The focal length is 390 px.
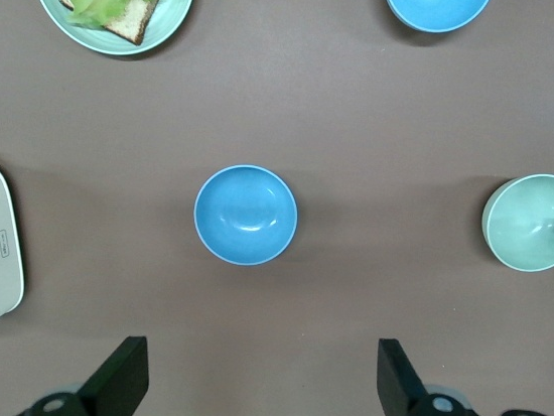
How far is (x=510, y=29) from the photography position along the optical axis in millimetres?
496

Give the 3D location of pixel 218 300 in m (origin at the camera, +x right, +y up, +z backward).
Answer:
(-0.088, -0.139, -0.594)

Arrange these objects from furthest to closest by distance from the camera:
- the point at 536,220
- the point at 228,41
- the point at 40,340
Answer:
1. the point at 40,340
2. the point at 536,220
3. the point at 228,41

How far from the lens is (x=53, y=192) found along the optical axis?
0.56 m

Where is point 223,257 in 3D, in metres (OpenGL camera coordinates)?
(-0.072, -0.066, -0.530)

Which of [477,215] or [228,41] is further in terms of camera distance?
[477,215]

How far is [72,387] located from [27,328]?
11.5 centimetres

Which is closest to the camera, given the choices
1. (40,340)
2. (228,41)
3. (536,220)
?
(228,41)

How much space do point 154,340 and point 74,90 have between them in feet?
1.26

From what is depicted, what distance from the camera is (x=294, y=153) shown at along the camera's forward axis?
54.0 centimetres

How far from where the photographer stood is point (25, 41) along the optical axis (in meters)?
0.51

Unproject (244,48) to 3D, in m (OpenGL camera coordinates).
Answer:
(-0.043, 0.209, -0.509)

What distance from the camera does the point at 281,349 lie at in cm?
61.1

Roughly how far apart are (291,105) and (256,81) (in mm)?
57

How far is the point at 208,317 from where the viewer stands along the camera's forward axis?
1.971 ft

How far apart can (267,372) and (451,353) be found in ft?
0.96

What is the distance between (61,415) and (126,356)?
0.109ft

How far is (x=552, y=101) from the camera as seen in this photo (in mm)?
517

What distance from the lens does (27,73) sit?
0.52 meters

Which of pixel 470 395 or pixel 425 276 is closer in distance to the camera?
pixel 425 276

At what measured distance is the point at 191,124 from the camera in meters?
0.53

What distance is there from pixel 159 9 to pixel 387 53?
0.988ft

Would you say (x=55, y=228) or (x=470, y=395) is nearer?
(x=55, y=228)
